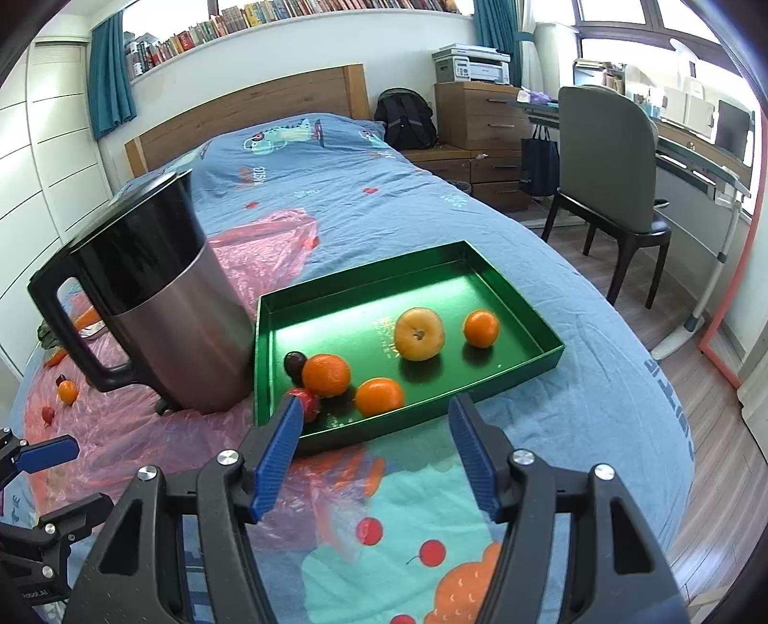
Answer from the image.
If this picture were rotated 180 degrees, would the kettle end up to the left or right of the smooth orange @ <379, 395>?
Right
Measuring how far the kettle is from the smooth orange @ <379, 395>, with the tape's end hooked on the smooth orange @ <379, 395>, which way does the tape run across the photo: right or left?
Left
